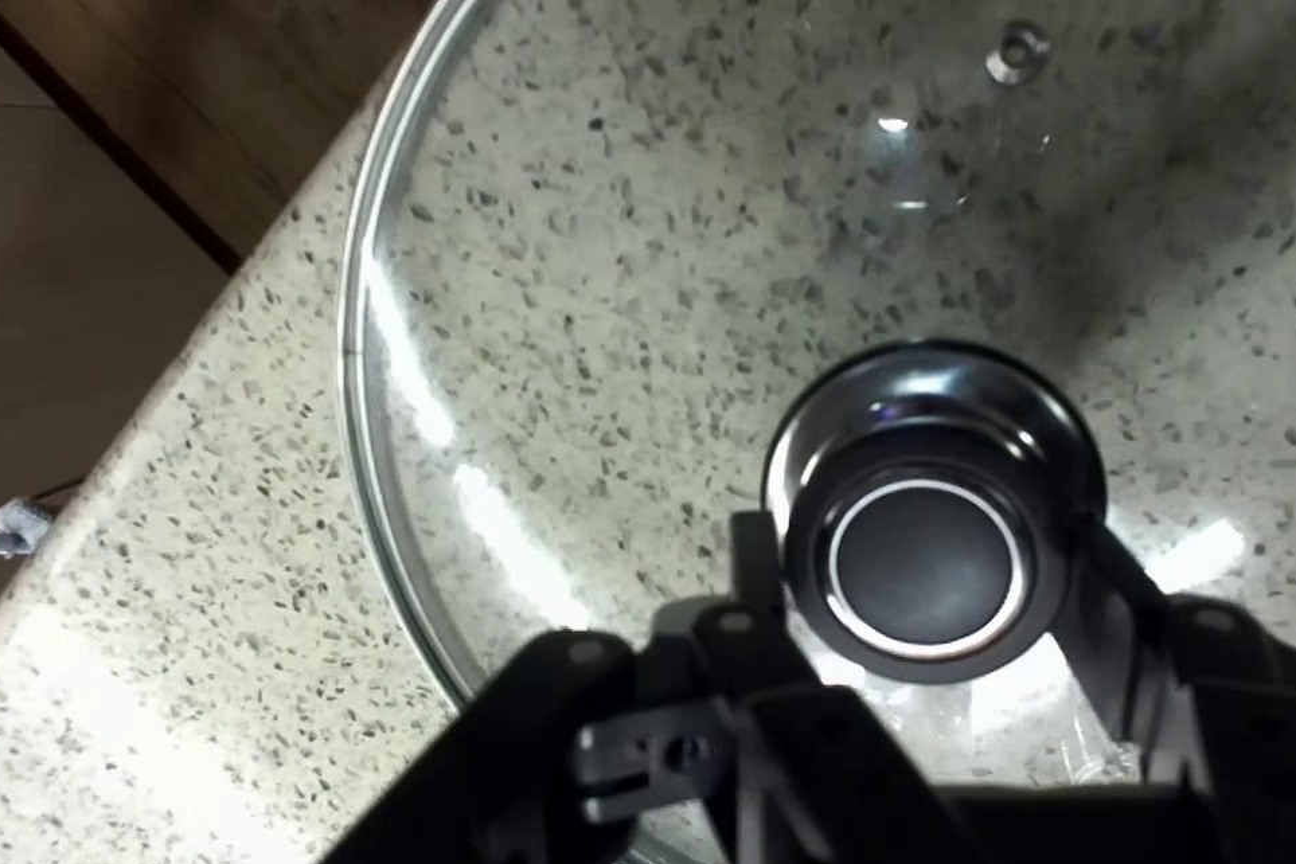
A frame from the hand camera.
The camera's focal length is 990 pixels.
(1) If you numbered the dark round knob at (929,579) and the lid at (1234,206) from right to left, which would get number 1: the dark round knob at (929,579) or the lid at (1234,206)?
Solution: the lid
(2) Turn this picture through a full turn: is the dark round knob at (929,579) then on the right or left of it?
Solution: right
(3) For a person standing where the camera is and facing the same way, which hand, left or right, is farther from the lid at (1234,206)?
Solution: left
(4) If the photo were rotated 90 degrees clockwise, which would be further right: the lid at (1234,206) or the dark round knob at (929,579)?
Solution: the lid
